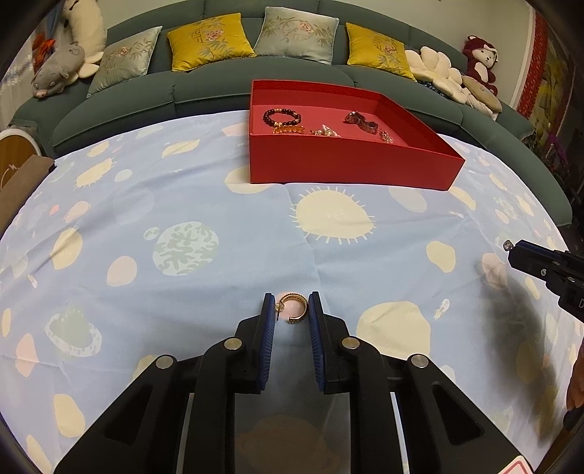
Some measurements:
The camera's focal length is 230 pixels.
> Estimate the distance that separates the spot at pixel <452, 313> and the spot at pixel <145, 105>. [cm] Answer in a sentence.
The direct distance between the spot at pixel <452, 313> and the spot at pixel <145, 105> works out to 99.8 cm.
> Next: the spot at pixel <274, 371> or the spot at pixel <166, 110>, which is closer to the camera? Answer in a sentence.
Looking at the spot at pixel <274, 371> and the spot at pixel <166, 110>, what sits nearer the lens is the spot at pixel <274, 371>.
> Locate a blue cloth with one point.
<219, 204>
